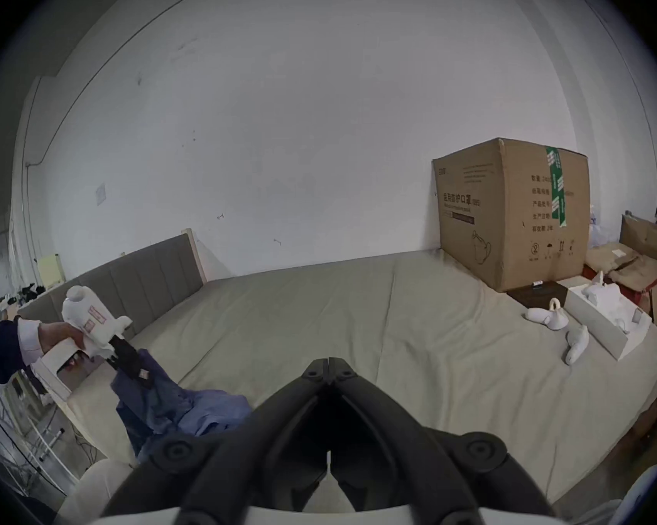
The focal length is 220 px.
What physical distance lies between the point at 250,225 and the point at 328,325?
872mm

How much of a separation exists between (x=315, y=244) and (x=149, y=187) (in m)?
1.307

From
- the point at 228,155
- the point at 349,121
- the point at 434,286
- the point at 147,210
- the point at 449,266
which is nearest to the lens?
the point at 434,286

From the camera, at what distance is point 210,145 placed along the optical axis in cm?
109.8

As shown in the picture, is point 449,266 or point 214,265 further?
point 214,265

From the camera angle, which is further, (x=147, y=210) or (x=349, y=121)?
(x=147, y=210)

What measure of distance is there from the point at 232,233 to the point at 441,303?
46.43 inches

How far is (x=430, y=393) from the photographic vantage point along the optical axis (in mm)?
322

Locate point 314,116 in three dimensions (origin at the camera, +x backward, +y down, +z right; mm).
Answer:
(-1013, -787, -72)

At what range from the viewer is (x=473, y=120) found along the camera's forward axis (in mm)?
901

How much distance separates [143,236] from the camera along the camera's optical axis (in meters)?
1.310

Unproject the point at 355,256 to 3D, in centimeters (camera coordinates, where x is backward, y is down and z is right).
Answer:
(-122.8, -3.5, 15.4)

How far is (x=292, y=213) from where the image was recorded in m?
1.191

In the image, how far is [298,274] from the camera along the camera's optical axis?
1.135m

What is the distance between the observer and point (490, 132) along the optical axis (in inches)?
35.63

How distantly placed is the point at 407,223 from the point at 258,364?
3.331 feet

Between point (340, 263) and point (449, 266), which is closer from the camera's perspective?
point (449, 266)

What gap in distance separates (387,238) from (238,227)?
871 mm

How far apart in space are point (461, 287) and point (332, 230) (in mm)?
738

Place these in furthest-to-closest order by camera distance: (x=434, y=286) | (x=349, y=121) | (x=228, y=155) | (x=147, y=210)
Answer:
(x=147, y=210) → (x=228, y=155) → (x=349, y=121) → (x=434, y=286)

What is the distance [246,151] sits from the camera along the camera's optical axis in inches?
43.32

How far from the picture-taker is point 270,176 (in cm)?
113.8

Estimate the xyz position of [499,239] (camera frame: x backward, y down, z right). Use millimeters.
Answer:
(-564, -81, 550)
